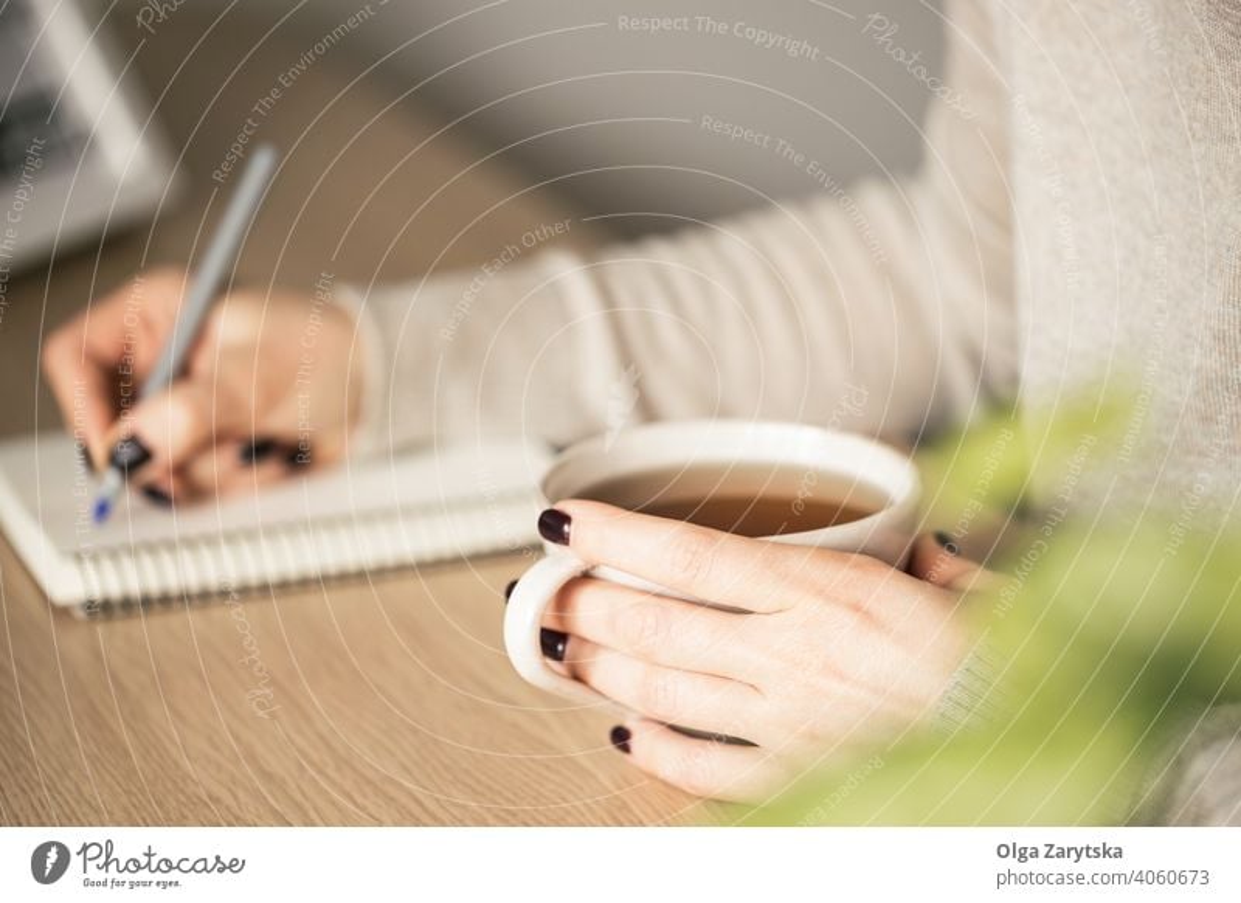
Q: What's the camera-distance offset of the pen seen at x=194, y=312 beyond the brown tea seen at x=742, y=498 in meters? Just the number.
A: 0.128
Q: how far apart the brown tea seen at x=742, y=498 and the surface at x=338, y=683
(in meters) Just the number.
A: 0.127
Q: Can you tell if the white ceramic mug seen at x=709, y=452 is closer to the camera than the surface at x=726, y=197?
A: Yes.
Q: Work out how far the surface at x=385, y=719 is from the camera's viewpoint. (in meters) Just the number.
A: 0.490
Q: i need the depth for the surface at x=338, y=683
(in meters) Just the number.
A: 0.503
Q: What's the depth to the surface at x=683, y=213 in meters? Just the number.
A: 0.695
